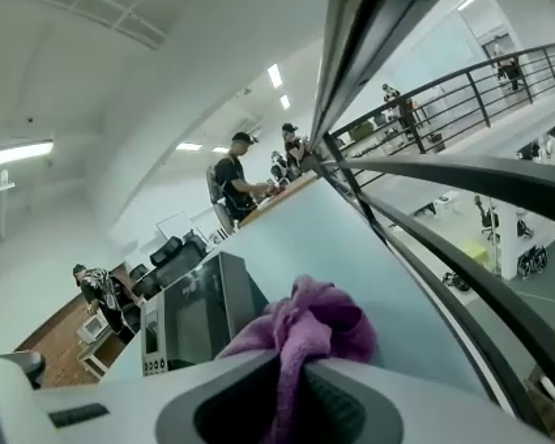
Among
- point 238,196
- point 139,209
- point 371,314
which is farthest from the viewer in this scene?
point 139,209

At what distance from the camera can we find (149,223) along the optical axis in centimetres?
416.3

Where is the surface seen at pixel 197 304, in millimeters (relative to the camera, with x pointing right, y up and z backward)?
(-66, -66, -146)

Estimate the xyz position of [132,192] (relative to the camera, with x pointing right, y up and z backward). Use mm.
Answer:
(-2411, 557, -2916)

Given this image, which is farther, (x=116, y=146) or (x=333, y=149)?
(x=116, y=146)

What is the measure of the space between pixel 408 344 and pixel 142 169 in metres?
3.512

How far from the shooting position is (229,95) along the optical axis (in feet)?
7.622

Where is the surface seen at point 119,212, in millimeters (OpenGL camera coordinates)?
(-2869, 265, -3084)

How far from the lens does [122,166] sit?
2757 mm

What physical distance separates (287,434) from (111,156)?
4031 mm

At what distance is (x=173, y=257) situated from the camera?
1.699 meters

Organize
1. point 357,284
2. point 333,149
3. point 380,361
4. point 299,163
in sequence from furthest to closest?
point 299,163
point 333,149
point 357,284
point 380,361

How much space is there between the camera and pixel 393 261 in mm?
179

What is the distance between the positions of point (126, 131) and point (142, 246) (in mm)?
2307

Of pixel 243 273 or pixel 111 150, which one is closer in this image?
pixel 243 273

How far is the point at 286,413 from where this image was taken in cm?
7.3

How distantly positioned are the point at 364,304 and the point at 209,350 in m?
0.135

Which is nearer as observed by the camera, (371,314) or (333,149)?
(371,314)

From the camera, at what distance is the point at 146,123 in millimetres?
2480

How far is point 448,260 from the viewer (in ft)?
0.944

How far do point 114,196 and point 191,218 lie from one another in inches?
101.76

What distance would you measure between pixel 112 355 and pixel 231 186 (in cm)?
308.3

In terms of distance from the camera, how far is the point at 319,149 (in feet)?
7.493
